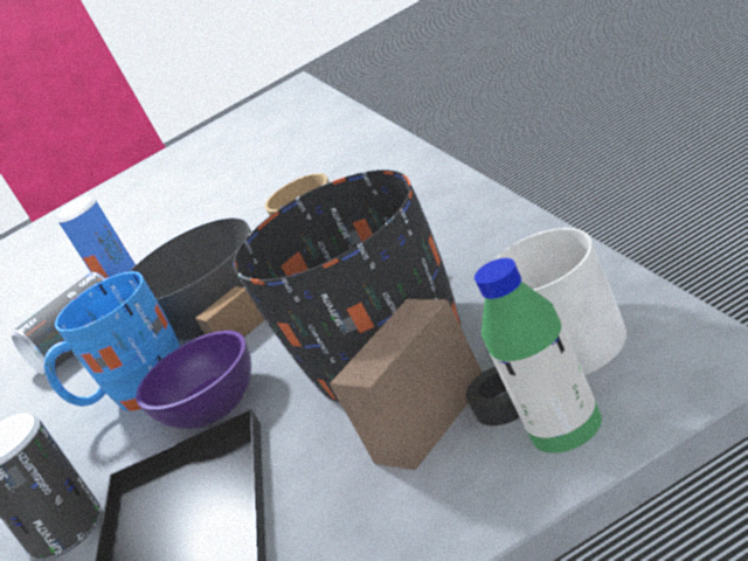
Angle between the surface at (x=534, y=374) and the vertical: 0°
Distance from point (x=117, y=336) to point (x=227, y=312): 0.121 m
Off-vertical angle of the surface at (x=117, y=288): 0°
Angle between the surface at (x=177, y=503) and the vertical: 90°
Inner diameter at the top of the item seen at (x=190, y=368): 0.109 m
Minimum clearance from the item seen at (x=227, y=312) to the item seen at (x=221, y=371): 0.034 m
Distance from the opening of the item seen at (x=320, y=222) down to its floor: 0.133 m
